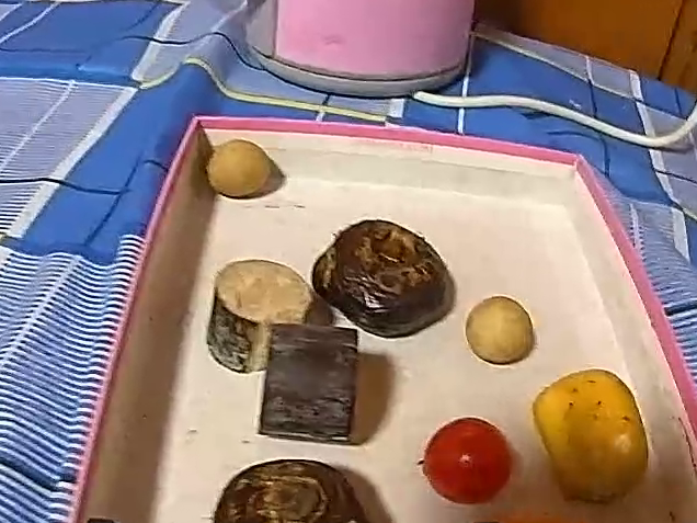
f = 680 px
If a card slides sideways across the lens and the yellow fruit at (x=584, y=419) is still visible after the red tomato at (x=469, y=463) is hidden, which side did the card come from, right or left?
Left.

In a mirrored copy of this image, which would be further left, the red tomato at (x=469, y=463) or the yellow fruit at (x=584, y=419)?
The yellow fruit.

